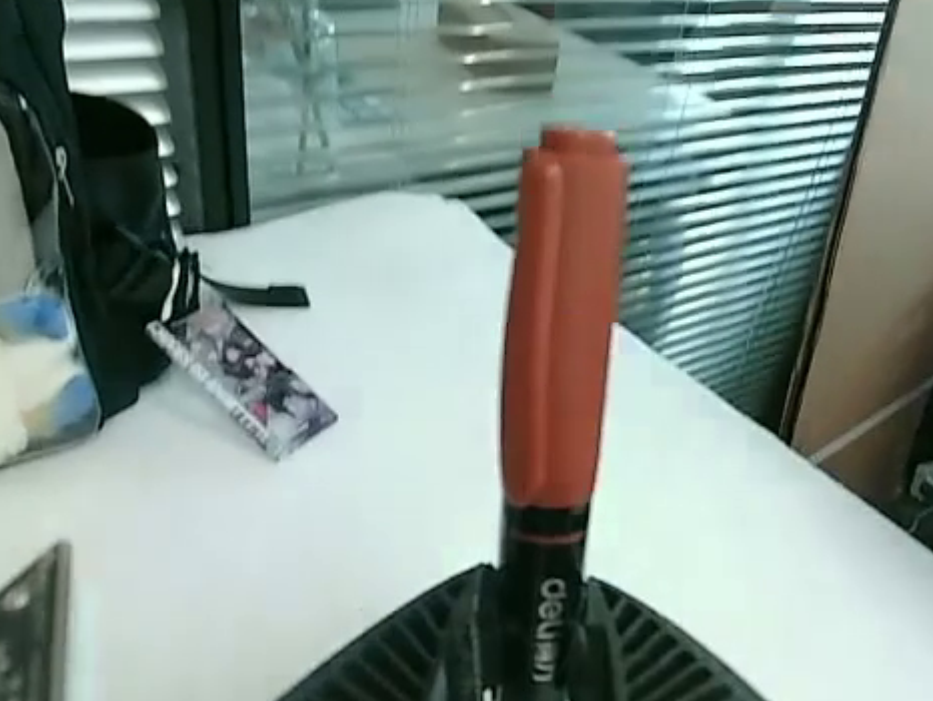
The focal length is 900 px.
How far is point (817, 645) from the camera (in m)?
0.441
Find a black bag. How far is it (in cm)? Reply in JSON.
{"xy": [115, 169], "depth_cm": 41.8}
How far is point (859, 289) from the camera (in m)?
1.197
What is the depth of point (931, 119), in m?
1.090
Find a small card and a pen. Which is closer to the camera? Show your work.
Small card: pixel (243, 383), depth ≈ 47.2 cm
Pen: pixel (553, 451), depth ≈ 12.1 cm
Comparison: 12.1 < 47.2
Answer: pen
